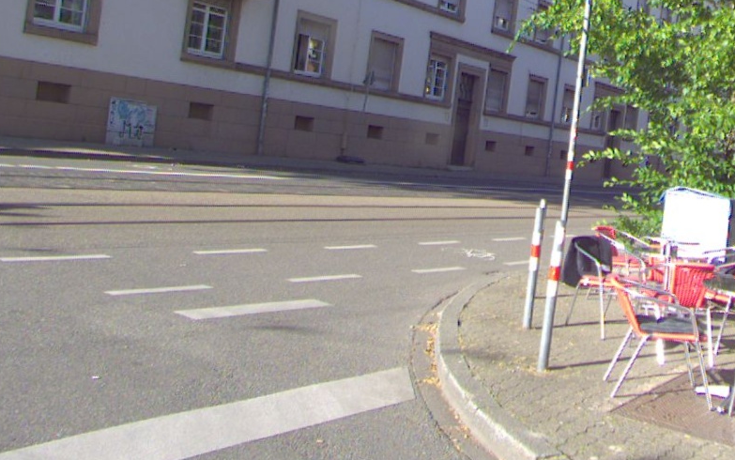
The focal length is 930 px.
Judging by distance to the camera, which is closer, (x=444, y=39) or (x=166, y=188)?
(x=166, y=188)

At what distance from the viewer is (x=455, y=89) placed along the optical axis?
1377 inches

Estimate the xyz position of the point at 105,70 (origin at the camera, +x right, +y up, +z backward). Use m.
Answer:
(-6.12, 3.71, -23.45)

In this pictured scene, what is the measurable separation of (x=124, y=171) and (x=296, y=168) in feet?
24.2

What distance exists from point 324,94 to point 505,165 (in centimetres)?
1182

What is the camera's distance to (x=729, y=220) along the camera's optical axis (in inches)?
356

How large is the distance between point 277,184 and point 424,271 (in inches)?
385

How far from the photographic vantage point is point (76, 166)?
754 inches

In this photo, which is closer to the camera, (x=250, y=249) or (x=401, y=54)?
(x=250, y=249)

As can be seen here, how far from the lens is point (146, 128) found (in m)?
24.4

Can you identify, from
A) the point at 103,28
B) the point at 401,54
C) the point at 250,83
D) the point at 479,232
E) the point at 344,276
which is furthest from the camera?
the point at 401,54

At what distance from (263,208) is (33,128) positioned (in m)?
9.55

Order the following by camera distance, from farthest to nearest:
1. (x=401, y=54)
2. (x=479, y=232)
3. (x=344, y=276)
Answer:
1. (x=401, y=54)
2. (x=479, y=232)
3. (x=344, y=276)

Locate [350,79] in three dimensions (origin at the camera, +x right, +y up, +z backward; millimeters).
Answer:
(-511, 4677, -30236)

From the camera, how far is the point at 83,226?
10816 millimetres

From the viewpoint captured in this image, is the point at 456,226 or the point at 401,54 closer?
the point at 456,226

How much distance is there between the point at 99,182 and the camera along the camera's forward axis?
53.3 feet

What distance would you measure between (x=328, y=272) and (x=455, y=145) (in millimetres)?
26803

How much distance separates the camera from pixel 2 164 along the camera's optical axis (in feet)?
57.1

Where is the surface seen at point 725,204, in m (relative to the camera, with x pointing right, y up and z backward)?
(3.65, 0.23, -9.07)

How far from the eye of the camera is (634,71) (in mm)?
10274

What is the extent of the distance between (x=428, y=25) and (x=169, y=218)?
22.1 meters

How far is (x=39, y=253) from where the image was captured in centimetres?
904
